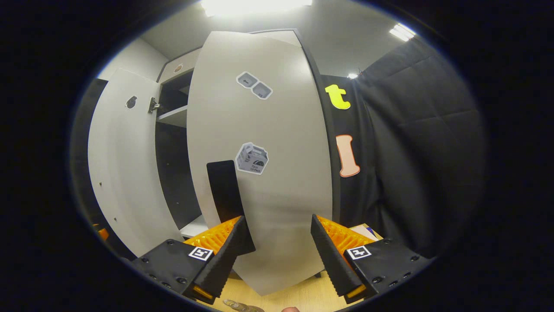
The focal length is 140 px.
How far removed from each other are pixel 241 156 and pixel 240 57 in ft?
0.900

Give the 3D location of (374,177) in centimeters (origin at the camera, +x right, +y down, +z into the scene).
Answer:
(73.5, 15.3, 84.3)

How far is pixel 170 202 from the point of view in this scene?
1.085 ft

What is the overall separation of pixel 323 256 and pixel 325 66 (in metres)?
1.482

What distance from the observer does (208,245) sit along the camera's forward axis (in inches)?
3.01

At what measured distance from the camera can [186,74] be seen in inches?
11.84

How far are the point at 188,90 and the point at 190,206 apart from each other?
54.4 centimetres

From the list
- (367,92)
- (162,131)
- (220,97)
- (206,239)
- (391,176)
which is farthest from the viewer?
(367,92)

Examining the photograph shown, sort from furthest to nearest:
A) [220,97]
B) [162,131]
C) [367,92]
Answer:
[367,92] > [162,131] > [220,97]

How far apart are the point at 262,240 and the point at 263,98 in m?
0.336

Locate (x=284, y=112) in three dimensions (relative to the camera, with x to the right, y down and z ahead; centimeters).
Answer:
(1.3, -9.9, 24.6)

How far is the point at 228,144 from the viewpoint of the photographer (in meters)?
0.237

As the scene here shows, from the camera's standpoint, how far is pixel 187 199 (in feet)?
1.432

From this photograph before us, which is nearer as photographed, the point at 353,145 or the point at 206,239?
the point at 206,239

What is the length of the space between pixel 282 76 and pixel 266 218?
33.7cm

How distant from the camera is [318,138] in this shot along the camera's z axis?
25.5 centimetres

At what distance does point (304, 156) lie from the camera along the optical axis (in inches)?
9.93

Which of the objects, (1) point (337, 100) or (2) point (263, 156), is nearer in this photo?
(2) point (263, 156)

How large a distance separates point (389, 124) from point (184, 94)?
1.202 meters

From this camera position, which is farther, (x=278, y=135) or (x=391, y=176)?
(x=391, y=176)

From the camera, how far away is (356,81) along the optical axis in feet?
2.927

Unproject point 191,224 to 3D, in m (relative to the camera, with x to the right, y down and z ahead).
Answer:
(-0.332, 0.288, 0.398)

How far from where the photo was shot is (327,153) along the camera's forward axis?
258 mm
